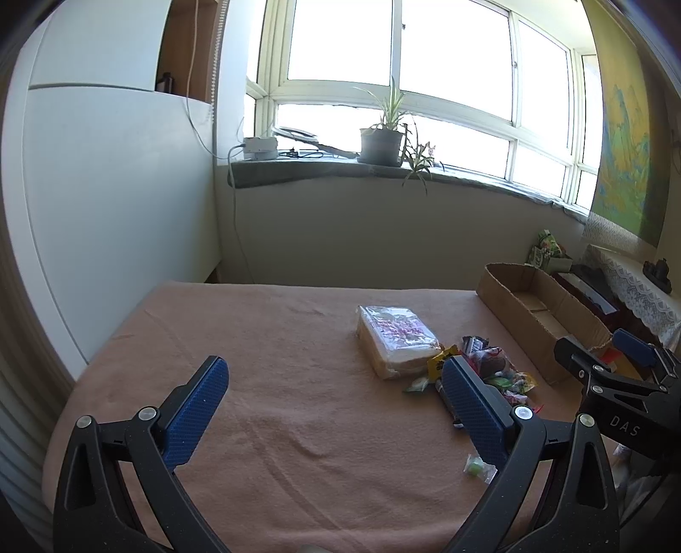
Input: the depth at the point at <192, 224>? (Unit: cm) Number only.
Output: 61
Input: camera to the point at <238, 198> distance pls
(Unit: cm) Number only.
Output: 74
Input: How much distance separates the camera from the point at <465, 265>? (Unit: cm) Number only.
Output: 88
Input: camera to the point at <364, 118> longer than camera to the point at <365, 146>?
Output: Yes
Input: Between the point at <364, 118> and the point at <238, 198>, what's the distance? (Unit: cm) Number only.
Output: 98
